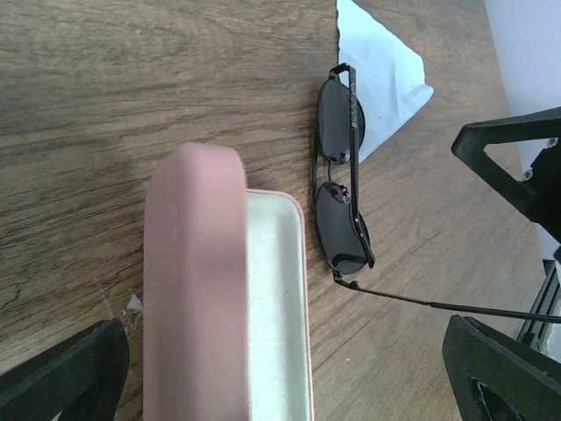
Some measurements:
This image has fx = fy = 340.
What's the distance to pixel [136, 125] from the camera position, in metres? ~0.153 metres
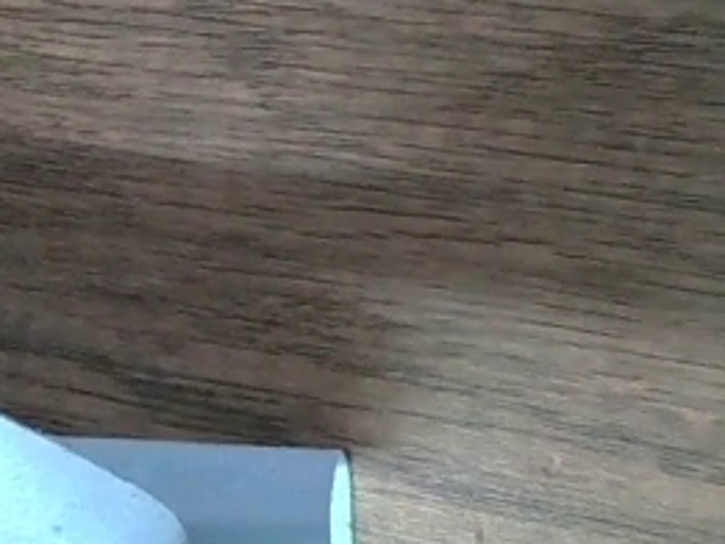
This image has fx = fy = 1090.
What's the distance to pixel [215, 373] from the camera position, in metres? ~0.139 metres
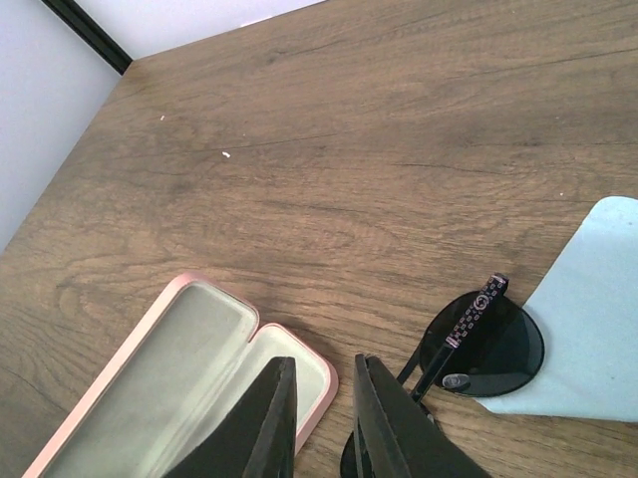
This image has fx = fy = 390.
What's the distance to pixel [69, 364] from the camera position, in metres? ~0.370 metres
